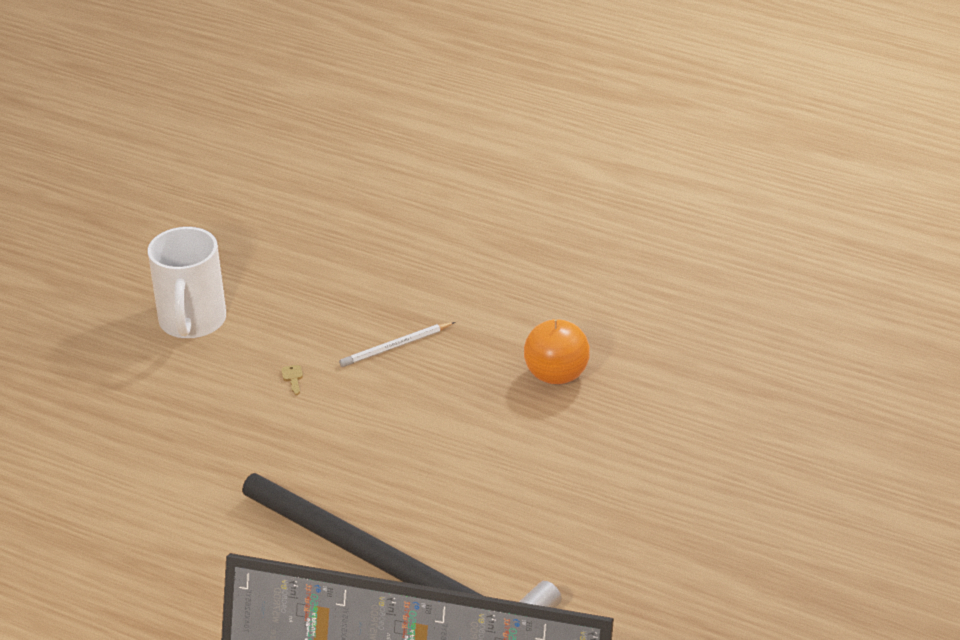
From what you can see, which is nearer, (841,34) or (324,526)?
(324,526)

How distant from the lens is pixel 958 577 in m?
2.482

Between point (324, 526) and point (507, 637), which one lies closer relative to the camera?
point (507, 637)

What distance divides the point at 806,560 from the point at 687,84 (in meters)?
0.810

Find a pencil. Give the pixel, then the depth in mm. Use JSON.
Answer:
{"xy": [393, 344], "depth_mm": 2776}

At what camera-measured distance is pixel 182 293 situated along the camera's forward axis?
108.11 inches

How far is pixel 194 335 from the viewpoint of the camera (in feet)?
9.214

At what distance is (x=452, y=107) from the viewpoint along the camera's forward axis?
10.252ft

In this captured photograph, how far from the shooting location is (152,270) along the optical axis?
109.35 inches

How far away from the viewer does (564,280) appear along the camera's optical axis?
2.859 m

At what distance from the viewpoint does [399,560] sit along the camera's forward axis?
249.7 cm

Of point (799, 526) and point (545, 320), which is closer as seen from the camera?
point (799, 526)

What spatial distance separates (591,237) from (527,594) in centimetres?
57.8

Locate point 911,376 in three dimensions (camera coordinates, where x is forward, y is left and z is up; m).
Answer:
(2.709, -0.437, -0.057)

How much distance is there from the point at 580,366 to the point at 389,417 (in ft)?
0.654

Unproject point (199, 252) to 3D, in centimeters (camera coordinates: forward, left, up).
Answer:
(282.3, 29.6, 7.1)

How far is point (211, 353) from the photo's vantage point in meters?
2.789

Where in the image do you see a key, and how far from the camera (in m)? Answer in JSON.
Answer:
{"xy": [293, 376], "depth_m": 2.748}

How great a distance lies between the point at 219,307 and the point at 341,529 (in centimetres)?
37.7
